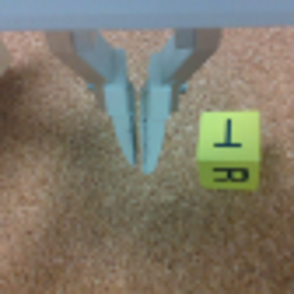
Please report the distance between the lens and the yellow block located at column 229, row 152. 20.2cm.
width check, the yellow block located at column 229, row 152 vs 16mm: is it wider Yes.
